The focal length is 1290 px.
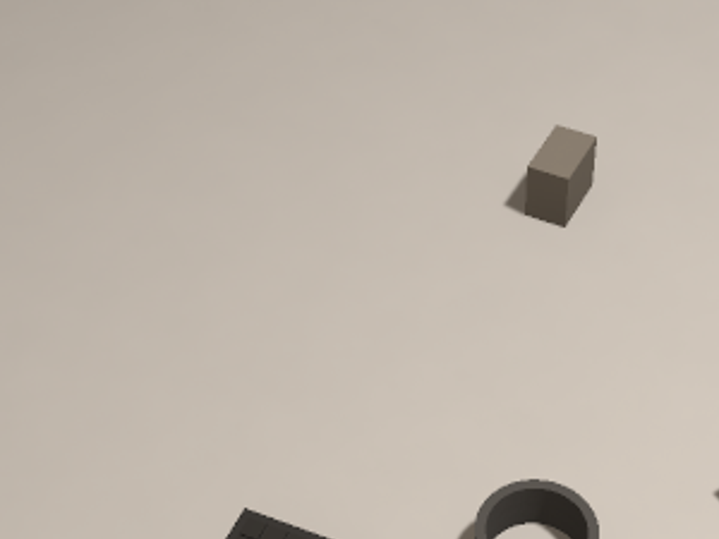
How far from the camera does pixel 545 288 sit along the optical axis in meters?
1.188

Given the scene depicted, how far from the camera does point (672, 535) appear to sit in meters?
0.991

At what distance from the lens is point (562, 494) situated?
96.8 cm

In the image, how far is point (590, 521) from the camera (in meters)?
0.949
